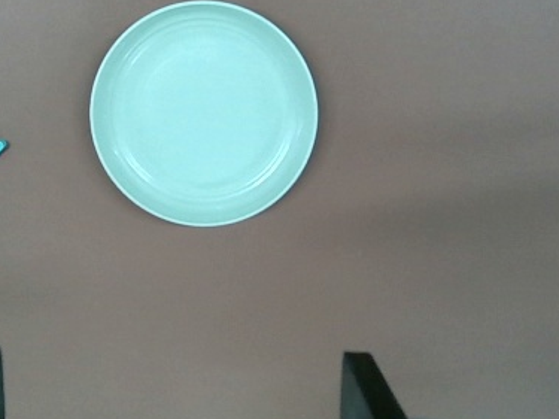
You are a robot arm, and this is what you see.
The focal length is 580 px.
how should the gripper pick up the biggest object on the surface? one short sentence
Pinch it gently by the rim and keep it level as you lift.
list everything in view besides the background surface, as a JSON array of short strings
["mint green plate", "small teal object cut off at the left edge", "dark gripper fingers at the bottom"]
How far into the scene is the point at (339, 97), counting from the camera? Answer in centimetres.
52.5
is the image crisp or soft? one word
Soft
